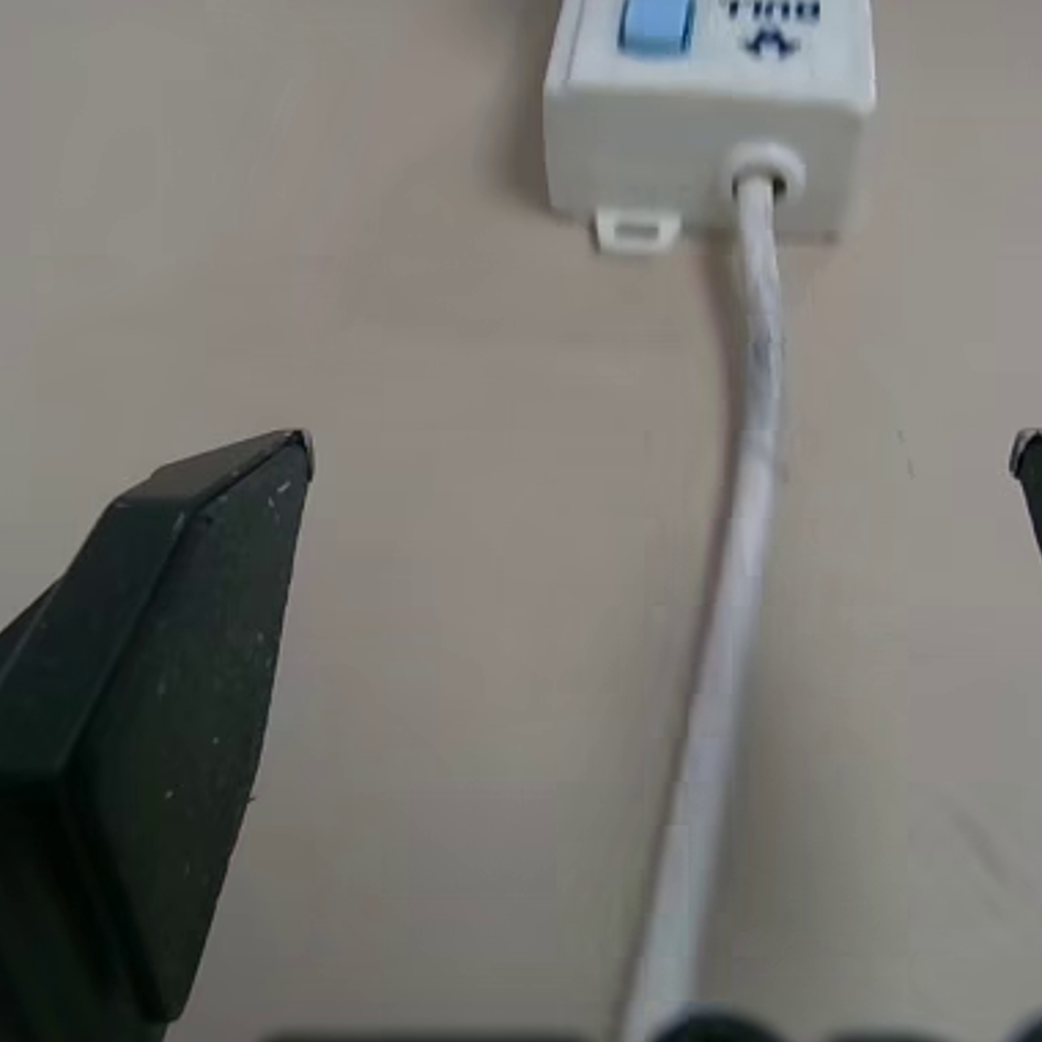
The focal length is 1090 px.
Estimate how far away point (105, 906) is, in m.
0.06
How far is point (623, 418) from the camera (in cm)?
18.4
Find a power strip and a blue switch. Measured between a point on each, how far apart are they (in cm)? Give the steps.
Power strip: pixel (700, 69), depth ~ 18.6 cm
Blue switch: pixel (656, 9), depth ~ 19.1 cm
Gap across the image ~ 1.4 cm
Depth gap = 19.1 - 18.6 = 0.5 cm
Straight-line distance = sqrt(gap across the image**2 + depth gap**2) = sqrt(1.4**2 + 0.5**2) = 1.5 cm
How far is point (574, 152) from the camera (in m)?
0.20
